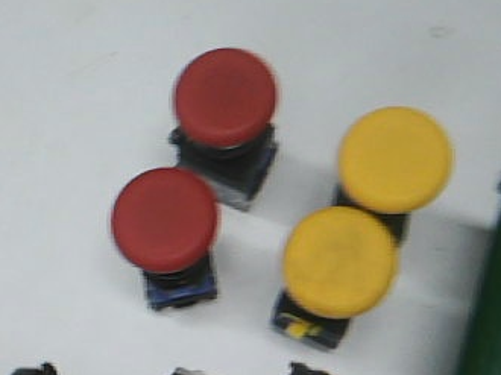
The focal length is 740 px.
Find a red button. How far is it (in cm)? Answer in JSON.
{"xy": [166, 213], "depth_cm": 25.6}
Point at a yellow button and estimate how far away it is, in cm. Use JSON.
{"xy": [397, 152], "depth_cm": 25.4}
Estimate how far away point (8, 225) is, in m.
0.342
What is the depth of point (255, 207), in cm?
33.2
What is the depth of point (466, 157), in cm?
32.8
